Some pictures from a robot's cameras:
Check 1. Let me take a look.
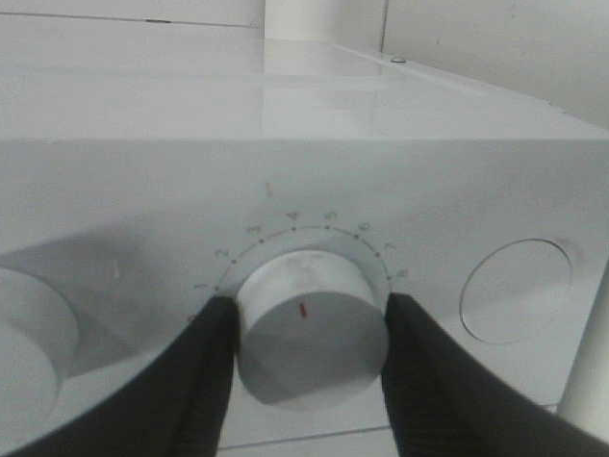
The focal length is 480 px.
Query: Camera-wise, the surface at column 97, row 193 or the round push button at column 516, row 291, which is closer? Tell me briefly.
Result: The surface at column 97, row 193, it seems.
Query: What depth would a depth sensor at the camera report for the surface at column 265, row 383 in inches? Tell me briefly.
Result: Maybe 4.4 inches.
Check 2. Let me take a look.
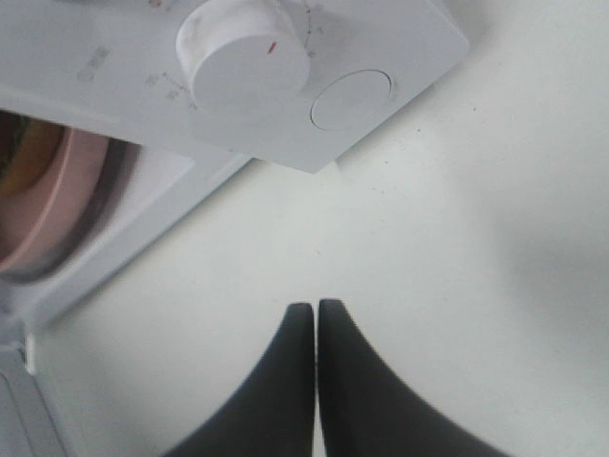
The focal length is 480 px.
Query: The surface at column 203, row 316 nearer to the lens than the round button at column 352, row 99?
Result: no
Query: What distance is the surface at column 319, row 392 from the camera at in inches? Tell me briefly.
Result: Roughly 4.0 inches from the viewpoint.
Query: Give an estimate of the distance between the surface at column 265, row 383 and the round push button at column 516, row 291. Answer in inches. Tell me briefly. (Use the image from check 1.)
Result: Just about 2.9 inches.
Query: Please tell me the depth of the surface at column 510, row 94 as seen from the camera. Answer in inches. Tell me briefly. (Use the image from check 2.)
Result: Around 7.9 inches.
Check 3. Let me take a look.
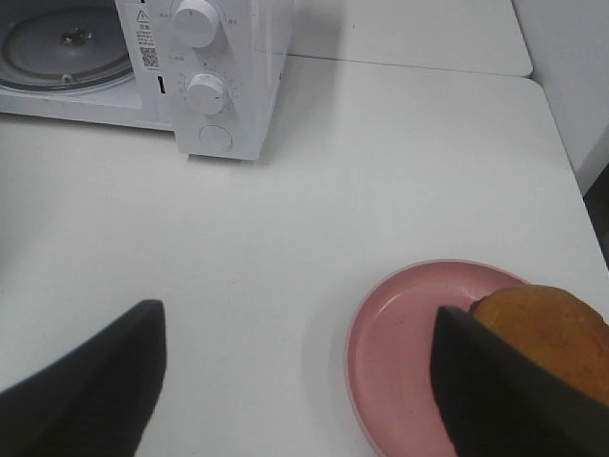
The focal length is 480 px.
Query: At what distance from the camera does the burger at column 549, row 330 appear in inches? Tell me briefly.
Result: The burger at column 549, row 330 sits about 13.2 inches away.
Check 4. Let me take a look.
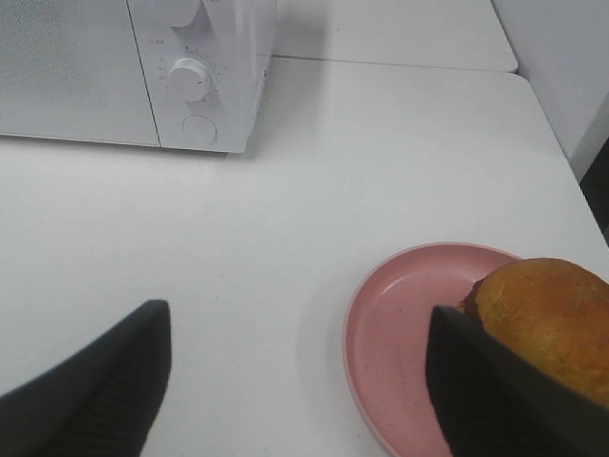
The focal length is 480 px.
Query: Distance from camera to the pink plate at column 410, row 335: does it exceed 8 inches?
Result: yes
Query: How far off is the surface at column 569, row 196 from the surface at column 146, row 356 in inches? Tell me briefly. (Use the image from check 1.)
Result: Looks like 4.3 inches.
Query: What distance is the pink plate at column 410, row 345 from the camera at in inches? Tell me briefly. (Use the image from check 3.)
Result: Roughly 16.4 inches.
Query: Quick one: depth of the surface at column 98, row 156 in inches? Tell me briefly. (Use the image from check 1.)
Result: Looks like 3.9 inches.
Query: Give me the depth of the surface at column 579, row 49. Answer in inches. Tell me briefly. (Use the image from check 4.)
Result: The surface at column 579, row 49 sits about 21.6 inches away.
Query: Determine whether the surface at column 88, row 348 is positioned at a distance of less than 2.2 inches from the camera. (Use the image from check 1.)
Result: no
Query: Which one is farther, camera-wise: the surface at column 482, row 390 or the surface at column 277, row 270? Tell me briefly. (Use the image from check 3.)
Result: I think the surface at column 277, row 270.
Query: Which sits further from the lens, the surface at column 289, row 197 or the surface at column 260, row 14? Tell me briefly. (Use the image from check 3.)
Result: It would be the surface at column 289, row 197.
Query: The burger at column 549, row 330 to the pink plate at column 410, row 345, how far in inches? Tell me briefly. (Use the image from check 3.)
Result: Just about 4.6 inches.
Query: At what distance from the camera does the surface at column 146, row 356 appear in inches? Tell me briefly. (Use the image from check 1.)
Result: It's about 3.3 inches away.
